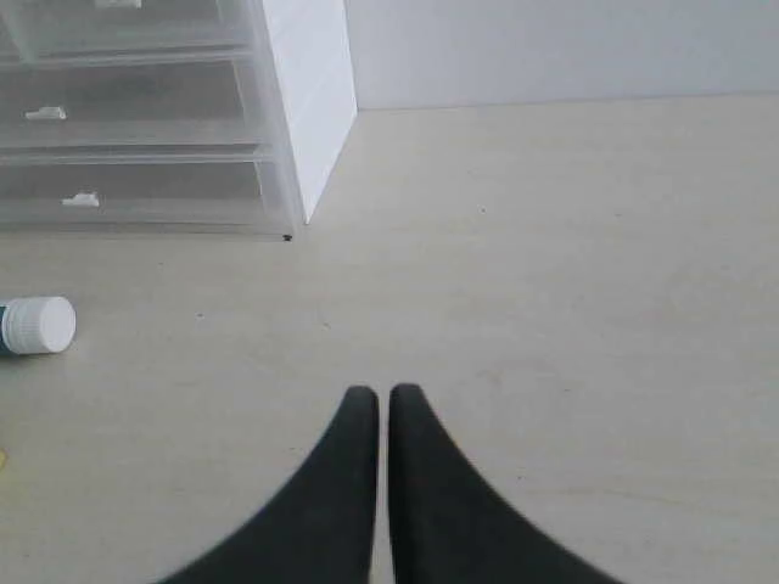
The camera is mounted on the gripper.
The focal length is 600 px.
What planar nudge makes the fingers point straight at the top drawer at (57,27)?
Just 21.9cm to the left and 8.0cm up.
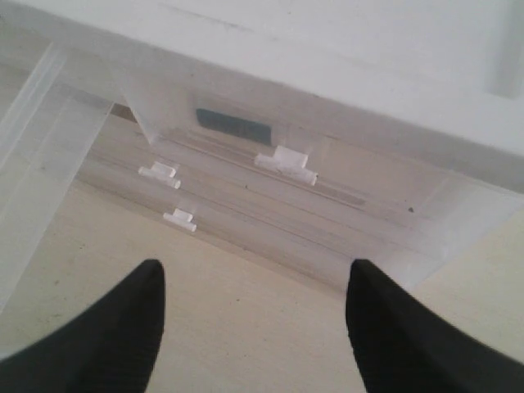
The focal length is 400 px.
What planar nudge makes the fingers point straight at the small white tab handle at (288,163)?
Just 1.5cm to the right and 1.4cm up.
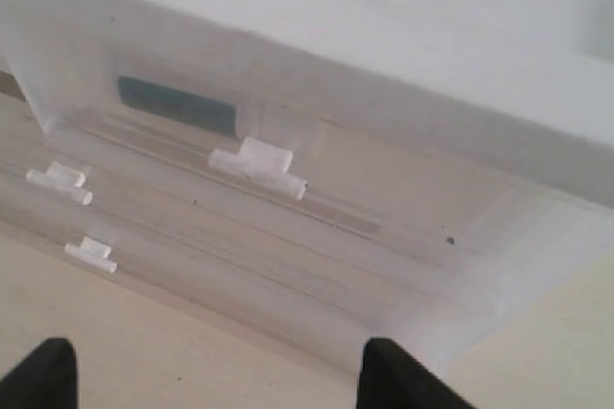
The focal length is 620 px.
What planar nudge makes the fingers point straight at the small white tab handle at (261,164)?
Just 1.3cm to the right and 2.2cm up.
